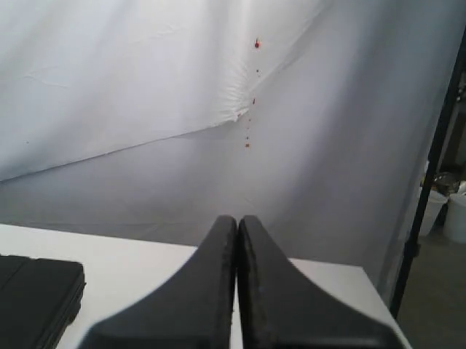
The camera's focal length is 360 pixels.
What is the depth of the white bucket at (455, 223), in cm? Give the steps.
Actual size ~ 35.5 cm
Opposite edges: (454, 194), (454, 241)
Apparent size = 241 - 194 = 47 px
Distance = focal length * actual size / apparent size = 360 * 35.5 / 47 = 271.9 cm
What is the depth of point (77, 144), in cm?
88.8
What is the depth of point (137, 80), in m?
0.852
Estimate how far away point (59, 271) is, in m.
0.475
